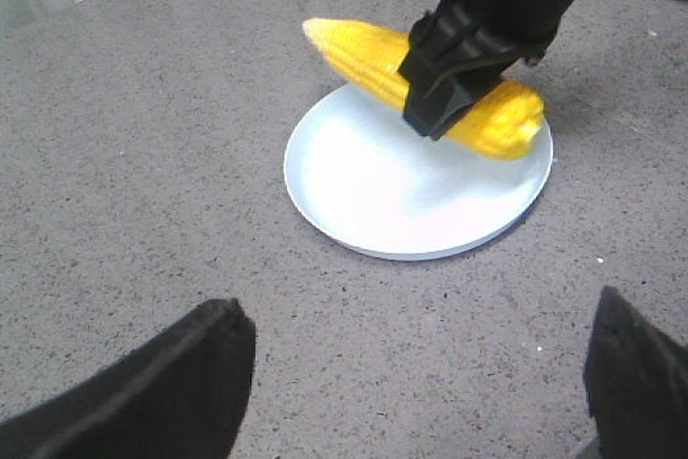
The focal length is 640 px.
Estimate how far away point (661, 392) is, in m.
0.087
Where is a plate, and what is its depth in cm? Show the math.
Location: (391, 192)
Endpoints: (285, 155), (530, 204)
Apparent span = sqrt((530 - 285)**2 + (204 - 155)**2) = 250 px
Actual span ~ 17.1 cm
Depth = focal length * actual span / apparent span = 640 * 17.1 / 250 = 43.8 cm
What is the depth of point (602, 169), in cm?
43.3
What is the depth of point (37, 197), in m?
0.463
